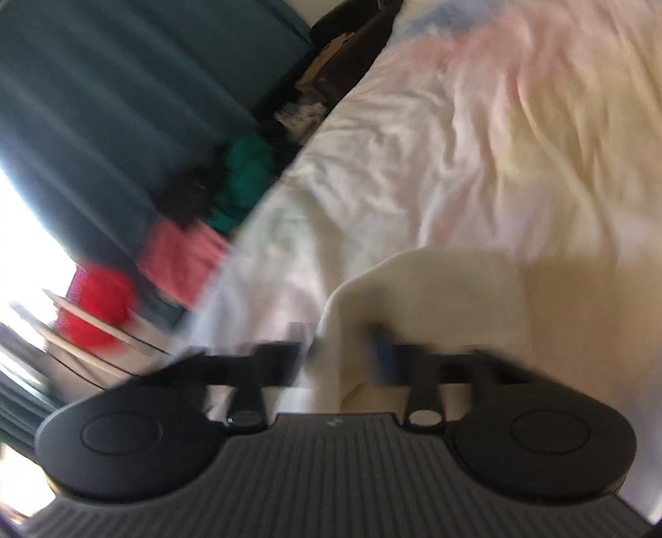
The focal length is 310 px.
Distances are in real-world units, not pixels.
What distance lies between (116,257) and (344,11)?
150.2 centimetres

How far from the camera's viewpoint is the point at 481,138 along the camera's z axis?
9.69 inches

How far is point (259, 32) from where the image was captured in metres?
1.21

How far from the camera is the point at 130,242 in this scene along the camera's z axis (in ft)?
3.44

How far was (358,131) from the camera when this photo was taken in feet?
1.24

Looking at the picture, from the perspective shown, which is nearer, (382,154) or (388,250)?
(388,250)

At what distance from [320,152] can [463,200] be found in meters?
0.24

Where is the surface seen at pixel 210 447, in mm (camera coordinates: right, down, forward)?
(-24, 35, 46)

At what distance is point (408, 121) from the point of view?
32.9 cm

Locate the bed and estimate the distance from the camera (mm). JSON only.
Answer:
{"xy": [372, 186], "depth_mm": 302}

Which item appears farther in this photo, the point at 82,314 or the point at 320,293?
the point at 82,314

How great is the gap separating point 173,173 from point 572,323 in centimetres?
138.8

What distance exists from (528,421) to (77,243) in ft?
4.64

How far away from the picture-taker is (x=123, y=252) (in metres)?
1.04

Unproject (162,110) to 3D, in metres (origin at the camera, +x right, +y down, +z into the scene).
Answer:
(-0.756, -0.646, 1.058)

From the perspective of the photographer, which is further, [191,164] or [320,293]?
[191,164]

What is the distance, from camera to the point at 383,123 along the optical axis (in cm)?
35.8

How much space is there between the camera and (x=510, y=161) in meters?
0.21
